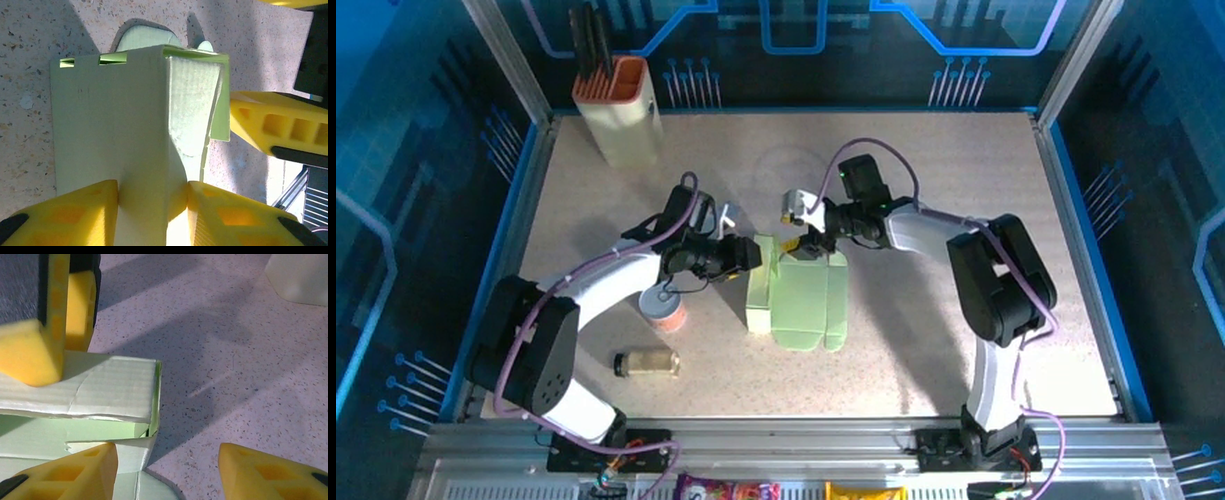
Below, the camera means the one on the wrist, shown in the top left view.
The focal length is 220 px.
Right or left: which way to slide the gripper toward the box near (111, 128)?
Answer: left
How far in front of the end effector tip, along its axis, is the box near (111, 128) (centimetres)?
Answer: 1
